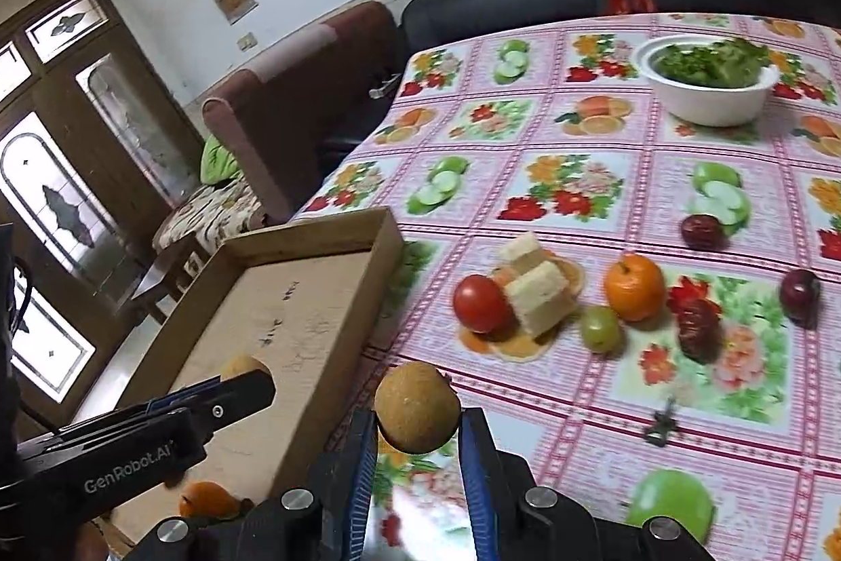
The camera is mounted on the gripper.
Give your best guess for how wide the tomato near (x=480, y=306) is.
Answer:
Roughly 3.0 centimeters
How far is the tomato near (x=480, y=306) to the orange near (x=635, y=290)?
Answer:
Roughly 8.6 centimeters
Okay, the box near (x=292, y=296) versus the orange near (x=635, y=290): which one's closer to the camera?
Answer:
The orange
